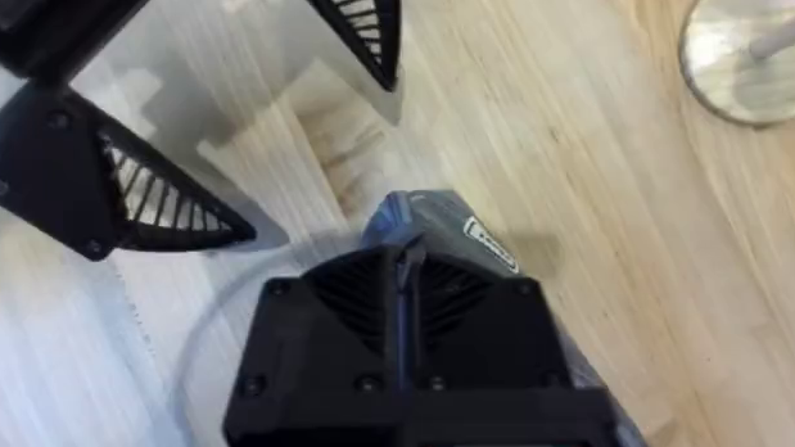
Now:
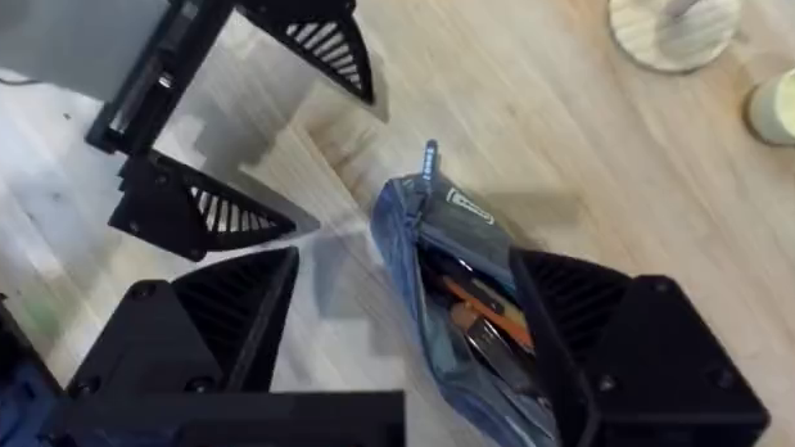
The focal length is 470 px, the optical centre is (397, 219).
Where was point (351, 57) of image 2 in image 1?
[376, 20]
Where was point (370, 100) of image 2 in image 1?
[390, 84]
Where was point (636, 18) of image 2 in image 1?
[714, 53]
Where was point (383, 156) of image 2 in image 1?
[387, 161]
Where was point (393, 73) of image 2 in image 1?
[417, 64]
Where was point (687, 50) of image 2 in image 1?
[766, 101]
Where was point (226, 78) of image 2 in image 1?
[204, 31]
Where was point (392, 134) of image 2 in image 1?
[403, 136]
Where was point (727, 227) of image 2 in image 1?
[785, 318]
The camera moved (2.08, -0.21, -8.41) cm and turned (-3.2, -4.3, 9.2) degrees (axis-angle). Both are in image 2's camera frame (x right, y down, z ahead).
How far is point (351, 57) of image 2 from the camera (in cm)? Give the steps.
In image 1: (376, 20)
Lens distortion: small
With the camera's turn undone = (376, 20) rotated by (3.2, 4.3, -9.2) degrees = (377, -8)
Parallax in y = -8 - 57 = -65 px
Pixels from centre = -8 - 219 = -227 px
Depth = (focal length × move down - pixels from centre × move ahead) / parallax = (470 × (-0.21) - (-227) × (-8.41)) / (-65) = (-98.7 - 1909.07) / (-65) = -2007.77 / (-65) = 30.9 cm
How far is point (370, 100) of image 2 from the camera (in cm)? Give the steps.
In image 1: (390, 84)
Lens distortion: small
With the camera's turn undone = (390, 84) rotated by (3.2, 4.3, -9.2) degrees = (401, 55)
Parallax in y = 55 - 100 = -45 px
Pixels from centre = 55 - 219 = -164 px
Depth = (focal length × move down - pixels from centre × move ahead) / parallax = (470 × (-0.21) - (-164) × (-8.41)) / (-45) = (-98.7 - 1379.24) / (-45) = -1477.94 / (-45) = 32.8 cm
